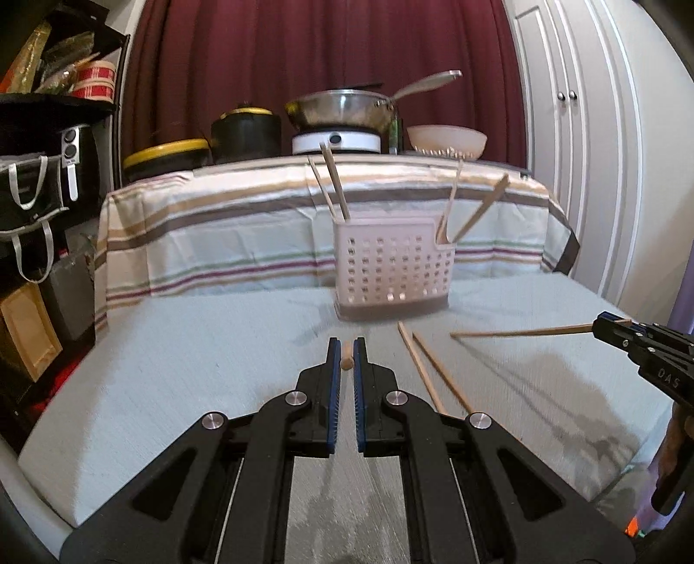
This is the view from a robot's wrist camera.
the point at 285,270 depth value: 0.576 metres
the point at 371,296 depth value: 0.383 metres
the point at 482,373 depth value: 0.269 metres
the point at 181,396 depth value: 0.235 metres
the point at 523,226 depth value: 0.566 metres
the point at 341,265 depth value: 0.365 metres
